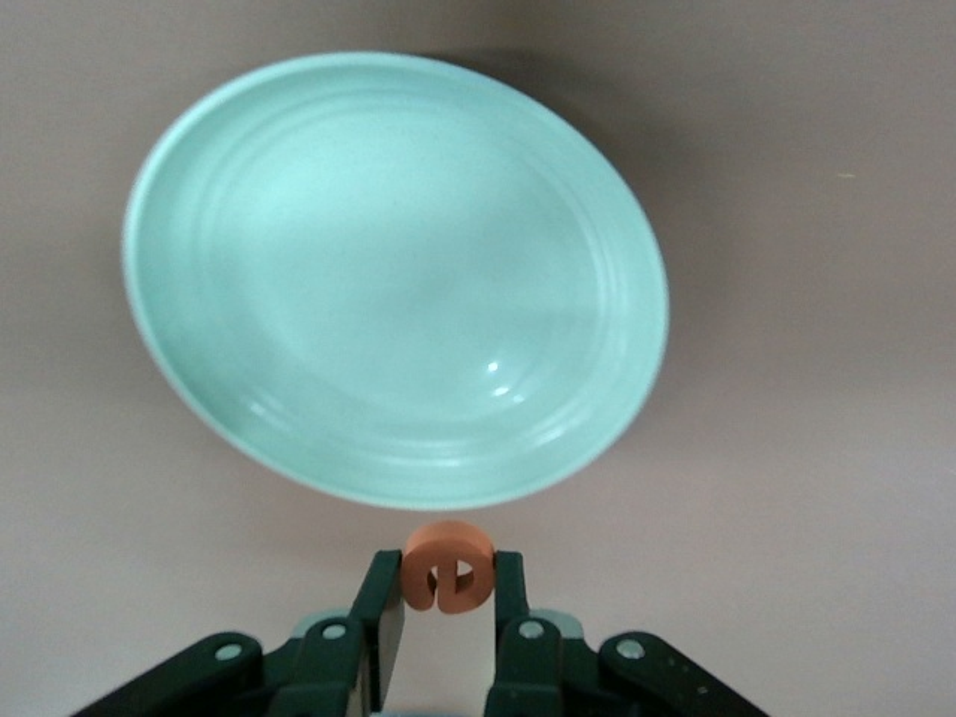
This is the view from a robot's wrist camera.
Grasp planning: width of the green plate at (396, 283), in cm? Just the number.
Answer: 19
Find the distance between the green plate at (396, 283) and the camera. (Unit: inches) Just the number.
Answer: 9
